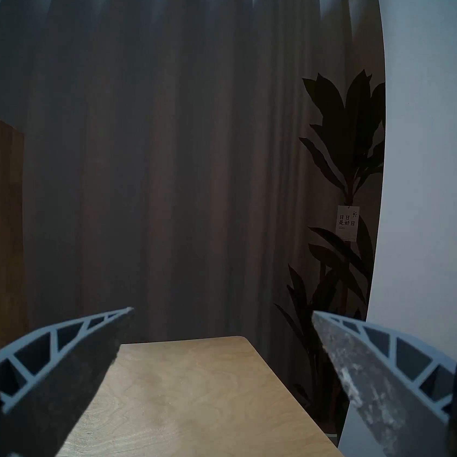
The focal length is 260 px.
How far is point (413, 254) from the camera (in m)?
0.421
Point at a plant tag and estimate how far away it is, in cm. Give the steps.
Pixel: (347, 222)
Edges: (345, 240), (349, 206)
Span in the image = sqrt((349 - 345)^2 + (240 - 206)^2) = 34 px
Actual span: about 12.5 cm
Depth = focal length * actual span / span in the image = 260 * 12.5 / 34 = 95.6 cm
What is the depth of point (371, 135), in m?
0.901
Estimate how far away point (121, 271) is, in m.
0.976
